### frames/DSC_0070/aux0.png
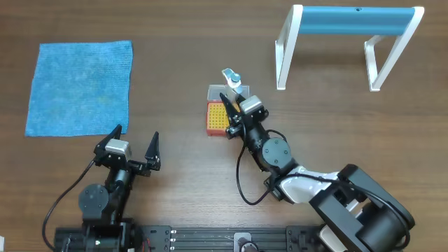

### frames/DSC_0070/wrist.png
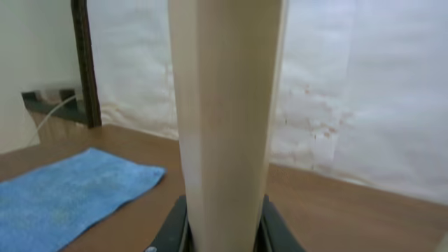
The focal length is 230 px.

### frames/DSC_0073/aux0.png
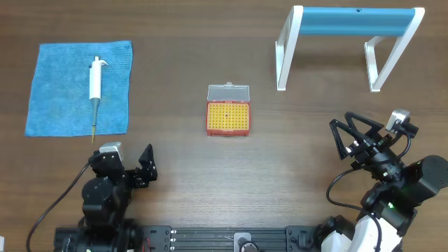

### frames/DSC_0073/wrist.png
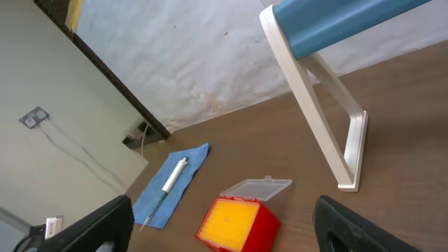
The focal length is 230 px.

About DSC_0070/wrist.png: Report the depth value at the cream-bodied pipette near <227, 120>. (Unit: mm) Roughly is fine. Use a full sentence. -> The image puts the cream-bodied pipette near <227, 120> at a depth of 54 mm.
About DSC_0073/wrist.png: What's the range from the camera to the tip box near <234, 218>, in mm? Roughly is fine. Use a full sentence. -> The z-distance from the camera to the tip box near <234, 218> is 385 mm.
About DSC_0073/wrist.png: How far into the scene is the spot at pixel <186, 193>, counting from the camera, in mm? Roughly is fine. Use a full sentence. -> The scene depth at the spot at pixel <186, 193> is 675 mm.
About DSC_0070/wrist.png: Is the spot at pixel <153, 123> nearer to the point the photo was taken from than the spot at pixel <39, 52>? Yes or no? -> yes
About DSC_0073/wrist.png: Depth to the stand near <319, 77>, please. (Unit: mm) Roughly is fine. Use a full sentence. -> The image puts the stand near <319, 77> at a depth of 362 mm.
